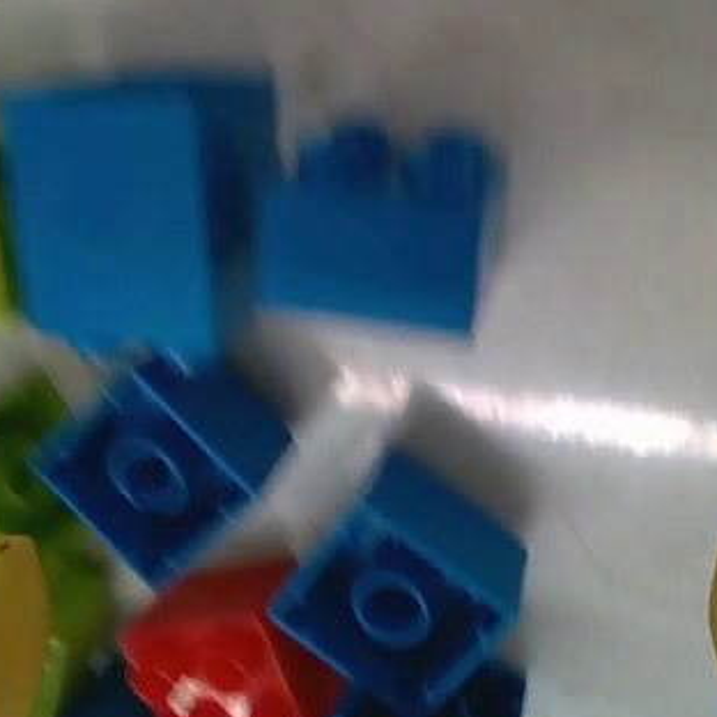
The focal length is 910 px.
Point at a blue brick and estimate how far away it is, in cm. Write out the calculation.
Pixel: (405, 598)
Endpoints: (345, 675), (478, 507)
Size in pixels = sqrt((478 - 345)**2 + (675 - 507)**2) = 214 px
True size ~ 3.6 cm
Distance = focal length * true size / size in pixels = 910 * 3.6 / 214 = 15.3 cm
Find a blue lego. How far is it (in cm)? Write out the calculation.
Pixel: (166, 460)
Endpoints: (91, 528), (243, 377)
Size in pixels = sqrt((243 - 91)**2 + (528 - 377)**2) = 214 px
True size ~ 3.8 cm
Distance = focal length * true size / size in pixels = 910 * 3.8 / 214 = 16.2 cm
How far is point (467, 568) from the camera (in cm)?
14.6
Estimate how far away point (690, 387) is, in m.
0.15
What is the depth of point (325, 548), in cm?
14.9
